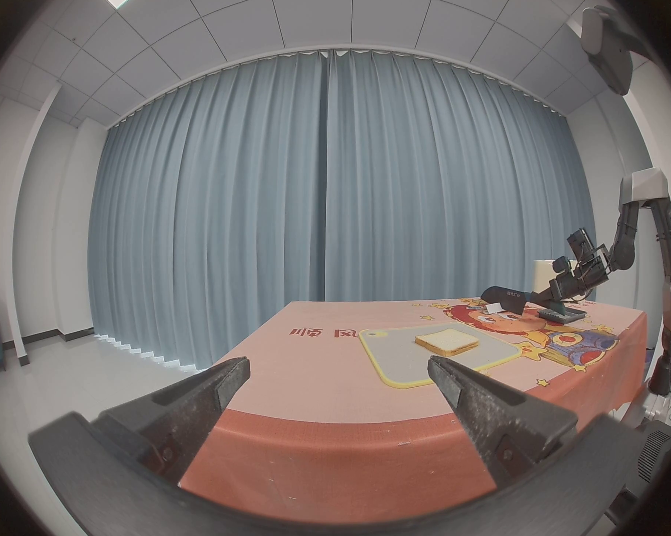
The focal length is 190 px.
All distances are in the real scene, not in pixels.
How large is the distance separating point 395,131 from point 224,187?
1279 millimetres

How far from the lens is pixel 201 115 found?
1.173 m

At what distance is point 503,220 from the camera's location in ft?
3.770

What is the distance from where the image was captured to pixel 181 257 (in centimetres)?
121.7

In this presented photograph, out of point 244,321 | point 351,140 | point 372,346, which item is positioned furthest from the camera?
point 244,321

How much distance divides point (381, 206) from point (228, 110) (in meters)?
1.476

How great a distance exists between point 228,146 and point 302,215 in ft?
2.743

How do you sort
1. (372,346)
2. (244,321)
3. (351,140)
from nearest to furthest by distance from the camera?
(372,346) → (351,140) → (244,321)

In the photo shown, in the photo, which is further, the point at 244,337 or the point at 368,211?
the point at 244,337

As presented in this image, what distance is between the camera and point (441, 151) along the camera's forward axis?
1.134m

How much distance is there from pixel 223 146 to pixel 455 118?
71.14 inches

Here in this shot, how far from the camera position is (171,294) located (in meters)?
1.220

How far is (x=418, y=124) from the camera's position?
1138mm

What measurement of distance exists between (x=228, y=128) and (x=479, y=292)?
2.254 m

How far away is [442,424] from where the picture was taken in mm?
131

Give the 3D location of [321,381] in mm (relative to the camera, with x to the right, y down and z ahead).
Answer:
(-17, 142, 218)

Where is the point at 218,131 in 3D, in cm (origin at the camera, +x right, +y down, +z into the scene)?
(-91.3, -107.4, 116.0)

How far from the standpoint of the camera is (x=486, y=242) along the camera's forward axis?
3.818 feet

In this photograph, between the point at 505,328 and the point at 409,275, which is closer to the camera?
the point at 505,328

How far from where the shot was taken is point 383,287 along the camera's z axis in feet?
3.893

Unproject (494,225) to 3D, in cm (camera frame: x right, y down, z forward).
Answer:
(116.6, -31.2, 115.3)

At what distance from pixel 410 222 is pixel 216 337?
1.599 metres

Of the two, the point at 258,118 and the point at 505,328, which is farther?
the point at 258,118
